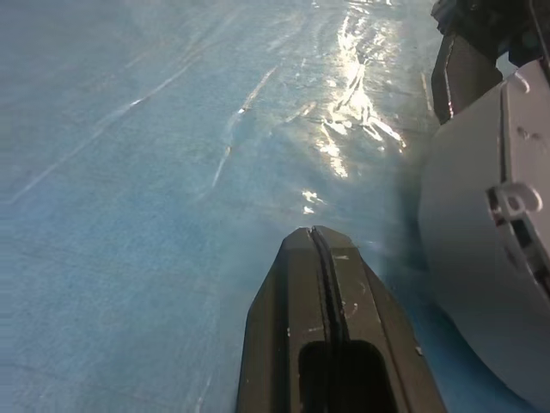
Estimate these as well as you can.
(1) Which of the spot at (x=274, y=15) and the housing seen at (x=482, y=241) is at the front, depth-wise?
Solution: The housing seen at (x=482, y=241) sits closer.
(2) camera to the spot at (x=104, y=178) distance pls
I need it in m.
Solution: I'd say 0.148 m.
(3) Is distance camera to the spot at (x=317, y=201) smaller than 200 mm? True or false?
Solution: true
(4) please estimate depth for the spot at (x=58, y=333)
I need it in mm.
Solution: Depth: 100 mm.
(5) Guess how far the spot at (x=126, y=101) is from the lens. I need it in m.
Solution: The camera is 0.197 m from the spot at (x=126, y=101).
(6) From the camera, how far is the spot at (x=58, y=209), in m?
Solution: Close to 0.134 m.
